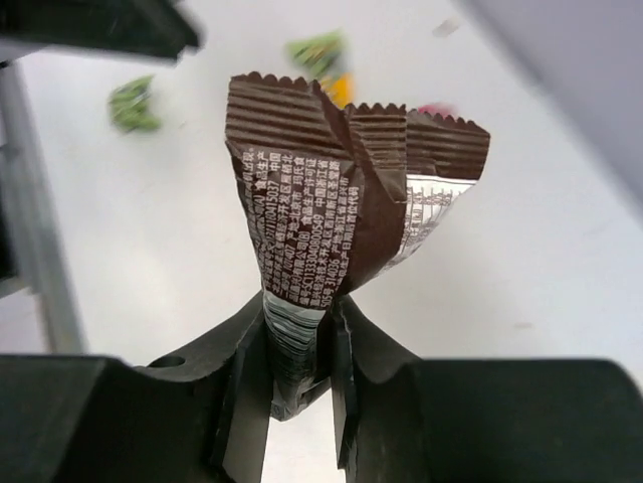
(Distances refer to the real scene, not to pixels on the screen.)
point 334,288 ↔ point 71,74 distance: 71.8 centimeters
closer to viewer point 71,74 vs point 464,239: point 464,239
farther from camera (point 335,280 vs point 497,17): point 497,17
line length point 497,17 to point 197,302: 61.3 centimeters
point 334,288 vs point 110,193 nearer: point 334,288
